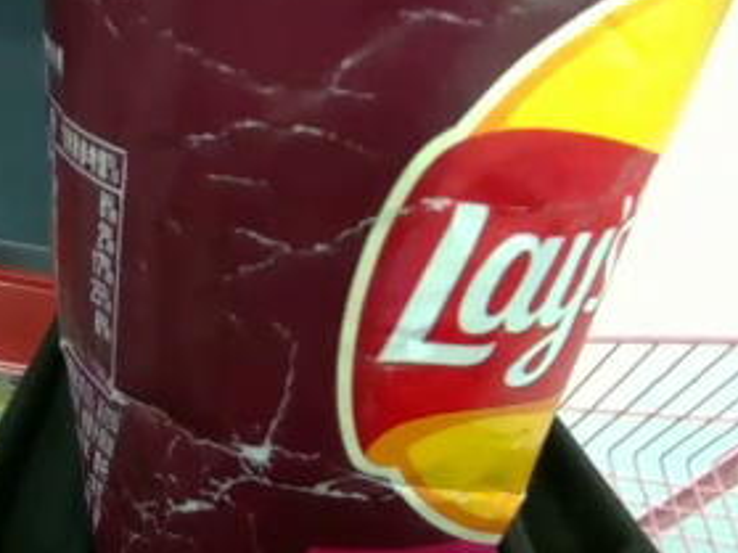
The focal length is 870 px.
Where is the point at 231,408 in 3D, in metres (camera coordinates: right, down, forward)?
(-0.010, 0.010, 0.063)

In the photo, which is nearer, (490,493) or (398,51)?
(398,51)

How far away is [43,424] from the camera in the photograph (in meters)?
0.09

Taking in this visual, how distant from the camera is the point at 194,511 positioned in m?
0.07

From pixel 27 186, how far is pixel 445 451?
277 millimetres

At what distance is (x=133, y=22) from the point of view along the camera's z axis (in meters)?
0.05

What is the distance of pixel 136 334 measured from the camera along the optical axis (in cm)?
6.4

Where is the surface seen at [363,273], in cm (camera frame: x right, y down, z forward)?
(-0.1, 0.0, 5.9)

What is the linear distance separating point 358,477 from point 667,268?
6.622 ft

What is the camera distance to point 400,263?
0.06 metres

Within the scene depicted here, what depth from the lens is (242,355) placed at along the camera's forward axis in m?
0.06

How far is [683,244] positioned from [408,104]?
6.919 ft

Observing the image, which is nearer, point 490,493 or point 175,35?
point 175,35

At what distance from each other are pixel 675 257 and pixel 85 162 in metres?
2.06

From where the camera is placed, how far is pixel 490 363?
66mm

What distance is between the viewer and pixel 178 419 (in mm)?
65

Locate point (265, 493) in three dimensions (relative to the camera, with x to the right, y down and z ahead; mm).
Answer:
(-8, 17, 67)

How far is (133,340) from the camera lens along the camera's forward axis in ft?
0.21

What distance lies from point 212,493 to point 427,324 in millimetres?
22
